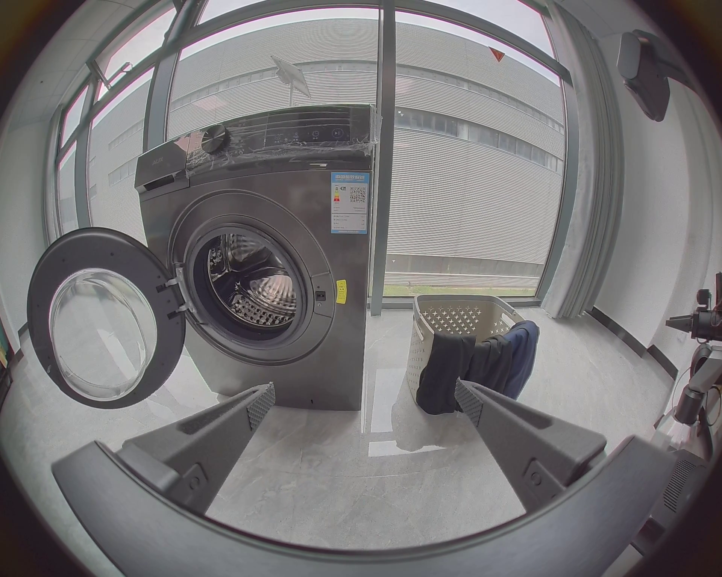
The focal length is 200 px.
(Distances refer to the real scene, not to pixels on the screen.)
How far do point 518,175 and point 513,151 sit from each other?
16.8cm

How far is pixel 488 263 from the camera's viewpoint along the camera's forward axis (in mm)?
1243

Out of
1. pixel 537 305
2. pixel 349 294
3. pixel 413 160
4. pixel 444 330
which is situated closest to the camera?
pixel 349 294

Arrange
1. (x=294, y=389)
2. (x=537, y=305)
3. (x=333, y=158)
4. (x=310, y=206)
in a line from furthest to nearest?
(x=537, y=305)
(x=294, y=389)
(x=310, y=206)
(x=333, y=158)

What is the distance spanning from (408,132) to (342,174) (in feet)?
3.039

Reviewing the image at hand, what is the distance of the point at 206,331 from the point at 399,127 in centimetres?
126.3

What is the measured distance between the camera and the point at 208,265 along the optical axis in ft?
1.498

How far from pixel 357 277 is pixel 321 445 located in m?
0.534

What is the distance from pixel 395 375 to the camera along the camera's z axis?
77.6cm

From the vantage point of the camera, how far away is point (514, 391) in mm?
481

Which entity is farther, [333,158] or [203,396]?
[203,396]

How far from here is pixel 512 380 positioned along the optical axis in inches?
18.68

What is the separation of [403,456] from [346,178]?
734mm

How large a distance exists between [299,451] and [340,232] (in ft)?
2.074

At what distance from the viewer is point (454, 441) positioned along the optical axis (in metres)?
0.498

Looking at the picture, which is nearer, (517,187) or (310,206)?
(310,206)

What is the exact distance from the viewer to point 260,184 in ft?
1.007

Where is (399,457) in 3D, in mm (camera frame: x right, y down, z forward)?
(117, 511, 469)

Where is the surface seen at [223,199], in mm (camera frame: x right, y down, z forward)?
(-268, -174, 317)

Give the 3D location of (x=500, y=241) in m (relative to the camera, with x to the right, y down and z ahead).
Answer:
(0.982, -0.326, 1.171)

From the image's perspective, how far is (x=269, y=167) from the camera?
11.52 inches

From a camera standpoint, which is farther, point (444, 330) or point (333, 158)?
point (444, 330)

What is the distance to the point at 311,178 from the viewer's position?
0.306 metres
